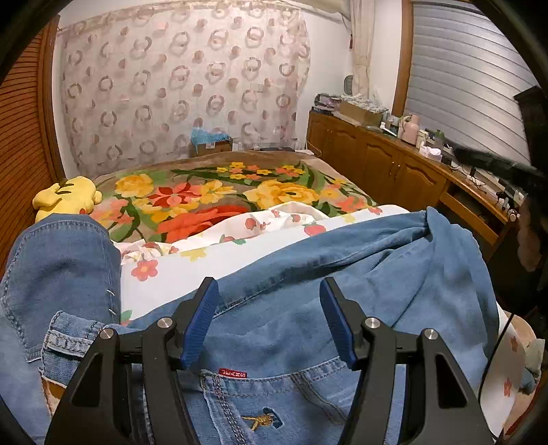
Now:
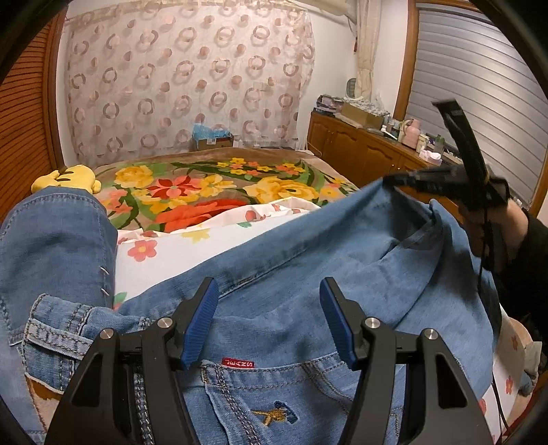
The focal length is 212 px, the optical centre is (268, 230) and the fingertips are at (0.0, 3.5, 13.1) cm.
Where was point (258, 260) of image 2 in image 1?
[246, 285]
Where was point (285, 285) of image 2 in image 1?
[275, 303]
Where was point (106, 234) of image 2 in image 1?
[110, 257]
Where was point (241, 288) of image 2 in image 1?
[232, 309]
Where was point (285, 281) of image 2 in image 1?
[274, 300]
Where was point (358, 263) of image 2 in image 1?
[348, 276]
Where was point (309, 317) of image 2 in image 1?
[297, 331]
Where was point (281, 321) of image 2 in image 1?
[271, 336]
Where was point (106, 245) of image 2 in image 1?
[110, 268]
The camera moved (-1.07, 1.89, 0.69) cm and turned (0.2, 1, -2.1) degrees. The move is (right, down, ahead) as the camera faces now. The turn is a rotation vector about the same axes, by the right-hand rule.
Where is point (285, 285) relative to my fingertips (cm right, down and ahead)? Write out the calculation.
Match in image 1: (275, 303)
Lens distortion: too large to triangulate
Depth by eye ≈ 16.1 cm
Right of the camera = (x - centre x) * depth / focal length = (285 - 268) * 16.1 / 212 = 1.3 cm
Down from the camera = (y - centre y) * depth / focal length = (285 - 230) * 16.1 / 212 = 4.2 cm
From the fingertips = (right, down, depth) - fingertips = (1.3, 4.2, 16.1) - (0.0, 3.5, 13.1) = (1.3, 0.7, 3.0) cm
Is that point where the fingertips would close? no
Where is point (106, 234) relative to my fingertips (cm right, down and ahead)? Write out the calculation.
Match in image 1: (110, 257)
Lens distortion: too large to triangulate
Depth by eye ≈ 15.6 cm
Right of the camera ≈ -15.3 cm
Down from the camera ≈ 0.3 cm
From the fingertips = (right, down, depth) - fingertips = (-15.3, 0.3, 15.6) - (0.0, 3.5, 13.1) = (-15.3, -3.2, 2.5) cm
Is that point where the fingertips would close? no
